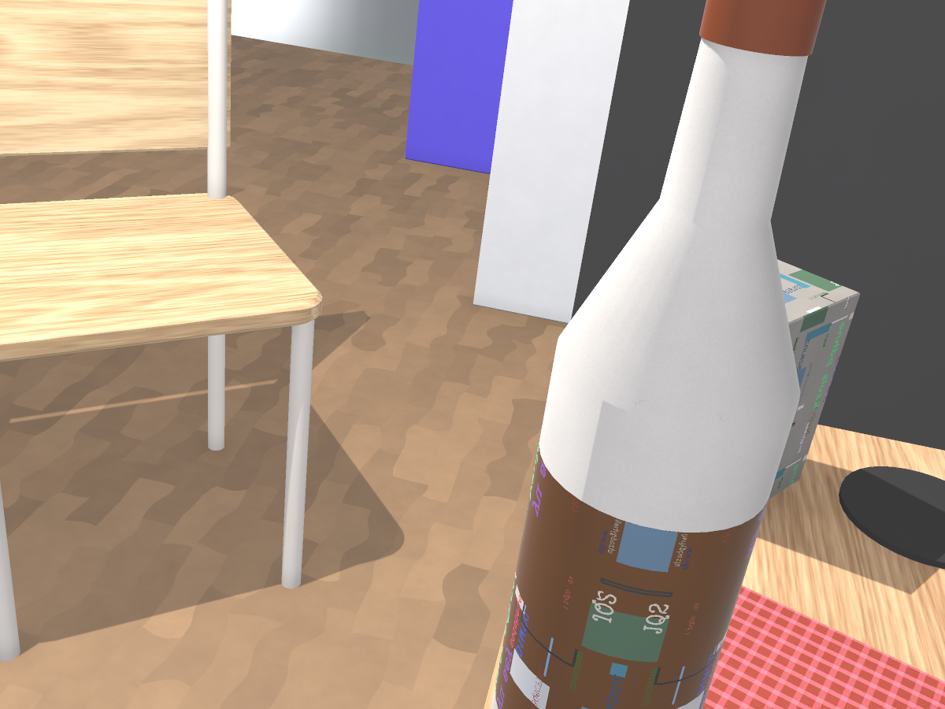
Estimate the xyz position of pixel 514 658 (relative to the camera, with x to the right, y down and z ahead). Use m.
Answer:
(0.015, 0.107, 0.351)

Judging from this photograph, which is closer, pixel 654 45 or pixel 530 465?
pixel 654 45

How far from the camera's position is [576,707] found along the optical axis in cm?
33.3

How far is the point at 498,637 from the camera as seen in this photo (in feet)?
4.641

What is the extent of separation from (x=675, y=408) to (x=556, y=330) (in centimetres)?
205.9

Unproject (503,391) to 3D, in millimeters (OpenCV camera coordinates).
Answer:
(64, 75, 2046)

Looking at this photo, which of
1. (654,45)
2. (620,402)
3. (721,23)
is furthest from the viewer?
(654,45)

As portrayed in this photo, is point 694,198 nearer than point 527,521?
Yes

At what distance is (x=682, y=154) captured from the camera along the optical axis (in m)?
0.275

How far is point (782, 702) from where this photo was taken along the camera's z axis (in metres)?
0.445

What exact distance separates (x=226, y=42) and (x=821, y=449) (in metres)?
1.097

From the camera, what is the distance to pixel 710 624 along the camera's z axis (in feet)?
1.052

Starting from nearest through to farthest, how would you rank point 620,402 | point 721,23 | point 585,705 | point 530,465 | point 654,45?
point 721,23 < point 620,402 < point 585,705 < point 654,45 < point 530,465

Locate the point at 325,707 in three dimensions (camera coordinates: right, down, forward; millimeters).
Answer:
(-186, 448, 1267)

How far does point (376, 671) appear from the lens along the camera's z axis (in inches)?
52.39

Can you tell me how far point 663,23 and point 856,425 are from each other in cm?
32.1

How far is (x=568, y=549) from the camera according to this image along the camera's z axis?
0.312 metres

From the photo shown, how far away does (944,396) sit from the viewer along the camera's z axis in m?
0.706

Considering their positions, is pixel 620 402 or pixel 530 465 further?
pixel 530 465

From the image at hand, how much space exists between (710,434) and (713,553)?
4.5 cm

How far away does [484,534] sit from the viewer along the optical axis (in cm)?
161.9

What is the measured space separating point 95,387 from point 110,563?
0.516 m

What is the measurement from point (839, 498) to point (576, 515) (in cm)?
35.0
